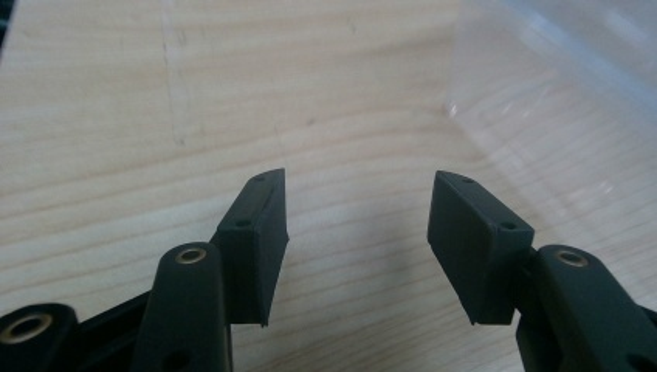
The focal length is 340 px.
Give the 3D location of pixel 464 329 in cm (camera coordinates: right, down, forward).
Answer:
(4.4, 4.6, 10.6)

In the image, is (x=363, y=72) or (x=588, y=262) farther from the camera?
(x=363, y=72)

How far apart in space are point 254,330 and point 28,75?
0.535 feet

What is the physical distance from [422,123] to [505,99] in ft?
0.15

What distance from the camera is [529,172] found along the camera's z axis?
13.8 centimetres

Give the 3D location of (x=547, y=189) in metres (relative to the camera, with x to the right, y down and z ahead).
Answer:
(0.089, 0.002, 0.134)

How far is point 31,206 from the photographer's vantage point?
12.3cm

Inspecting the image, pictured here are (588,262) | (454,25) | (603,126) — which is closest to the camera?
(588,262)

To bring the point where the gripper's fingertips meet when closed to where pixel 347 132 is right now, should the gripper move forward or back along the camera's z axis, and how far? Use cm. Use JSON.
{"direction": "forward", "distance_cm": 3.3}

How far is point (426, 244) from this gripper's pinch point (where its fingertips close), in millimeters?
30

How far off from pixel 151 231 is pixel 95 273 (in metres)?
0.02

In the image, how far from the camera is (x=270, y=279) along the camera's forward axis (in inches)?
3.22

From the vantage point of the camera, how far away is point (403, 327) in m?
0.11

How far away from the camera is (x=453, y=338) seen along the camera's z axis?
4.12 inches

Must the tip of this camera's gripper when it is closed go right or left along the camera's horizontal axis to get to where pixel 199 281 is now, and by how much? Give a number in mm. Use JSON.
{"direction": "left", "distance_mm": 34}

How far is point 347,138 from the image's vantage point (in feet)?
0.47

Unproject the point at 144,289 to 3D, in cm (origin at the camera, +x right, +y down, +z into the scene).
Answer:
(-6.0, 3.4, 11.0)

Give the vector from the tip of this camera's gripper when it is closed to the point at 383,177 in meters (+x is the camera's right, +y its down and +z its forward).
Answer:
(0.012, -0.010, 0.022)

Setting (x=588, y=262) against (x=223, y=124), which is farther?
(x=223, y=124)

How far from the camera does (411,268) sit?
4.55 inches

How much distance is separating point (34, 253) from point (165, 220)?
43 mm

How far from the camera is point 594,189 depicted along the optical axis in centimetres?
13.5

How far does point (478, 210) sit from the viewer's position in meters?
0.08

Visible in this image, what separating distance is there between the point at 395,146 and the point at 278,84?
0.06 metres

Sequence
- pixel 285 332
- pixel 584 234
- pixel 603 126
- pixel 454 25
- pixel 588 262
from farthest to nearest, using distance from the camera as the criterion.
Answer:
pixel 454 25, pixel 603 126, pixel 584 234, pixel 285 332, pixel 588 262

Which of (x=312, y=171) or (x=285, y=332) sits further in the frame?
(x=312, y=171)

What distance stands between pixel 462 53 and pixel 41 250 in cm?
20.1
